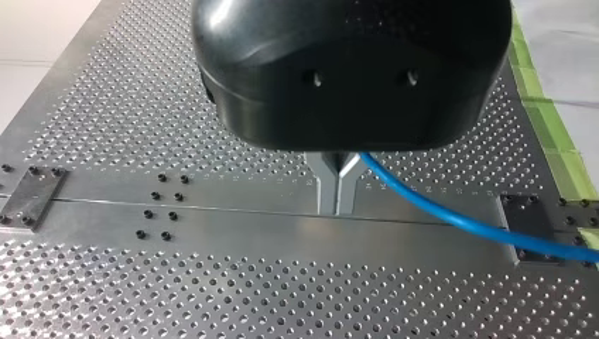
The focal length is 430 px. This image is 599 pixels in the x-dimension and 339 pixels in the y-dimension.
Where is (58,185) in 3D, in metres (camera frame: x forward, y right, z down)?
(0.563, -0.321, 0.004)

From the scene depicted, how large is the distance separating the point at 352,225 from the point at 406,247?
0.070 metres

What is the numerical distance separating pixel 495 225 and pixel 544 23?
55.7cm

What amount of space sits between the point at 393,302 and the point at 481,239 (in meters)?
0.145

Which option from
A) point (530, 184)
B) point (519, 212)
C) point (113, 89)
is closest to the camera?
point (519, 212)

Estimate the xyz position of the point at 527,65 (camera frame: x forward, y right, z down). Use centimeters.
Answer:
(76.3, 39.5, -20.8)

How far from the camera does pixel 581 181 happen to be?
589 millimetres

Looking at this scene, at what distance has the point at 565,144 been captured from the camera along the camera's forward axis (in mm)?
635

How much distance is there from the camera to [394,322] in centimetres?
45.4

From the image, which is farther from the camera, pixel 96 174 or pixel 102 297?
pixel 96 174

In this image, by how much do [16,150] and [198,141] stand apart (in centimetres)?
25.2

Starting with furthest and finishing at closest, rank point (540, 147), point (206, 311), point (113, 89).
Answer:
point (113, 89) > point (540, 147) > point (206, 311)

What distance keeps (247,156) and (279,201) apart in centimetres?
9.3

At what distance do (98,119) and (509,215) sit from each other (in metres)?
0.596

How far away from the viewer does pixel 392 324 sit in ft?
1.483

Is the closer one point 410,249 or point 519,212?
point 410,249

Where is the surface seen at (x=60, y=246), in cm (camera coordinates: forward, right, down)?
(50.6, -28.7, 7.5)

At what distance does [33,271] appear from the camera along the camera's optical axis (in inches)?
19.07

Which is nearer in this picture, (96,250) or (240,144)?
(96,250)

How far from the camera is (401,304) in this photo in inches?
18.54

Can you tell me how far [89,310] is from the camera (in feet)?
1.497

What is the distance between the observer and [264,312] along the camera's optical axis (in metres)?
0.458

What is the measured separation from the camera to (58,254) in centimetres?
49.8
